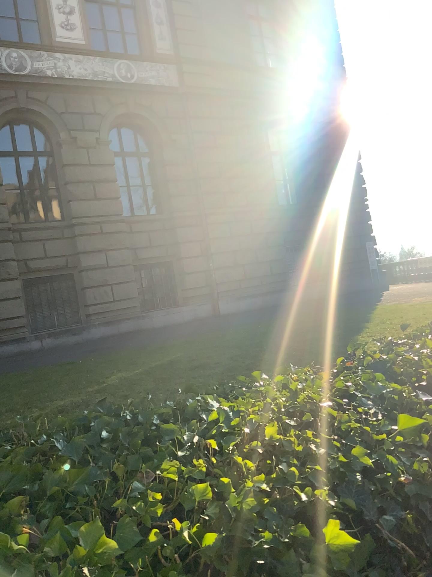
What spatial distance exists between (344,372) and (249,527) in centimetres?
82

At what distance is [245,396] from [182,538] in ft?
1.77

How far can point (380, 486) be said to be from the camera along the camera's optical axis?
0.93m

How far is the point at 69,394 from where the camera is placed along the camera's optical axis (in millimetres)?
4734

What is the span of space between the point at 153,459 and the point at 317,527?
333 millimetres

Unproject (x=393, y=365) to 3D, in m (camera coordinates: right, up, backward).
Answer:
(0.58, -0.27, -1.56)

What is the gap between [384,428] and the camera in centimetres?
110

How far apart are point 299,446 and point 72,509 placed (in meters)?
0.47

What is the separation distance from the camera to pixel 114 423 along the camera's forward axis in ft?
3.62

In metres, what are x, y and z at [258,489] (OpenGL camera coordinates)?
(0.08, -0.37, -0.87)

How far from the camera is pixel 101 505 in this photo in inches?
33.2

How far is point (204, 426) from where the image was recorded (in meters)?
1.10

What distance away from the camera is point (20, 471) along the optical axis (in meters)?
0.94

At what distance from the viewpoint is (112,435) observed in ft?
3.43

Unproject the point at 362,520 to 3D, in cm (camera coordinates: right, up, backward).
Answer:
(26, -42, -85)

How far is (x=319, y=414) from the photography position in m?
1.17
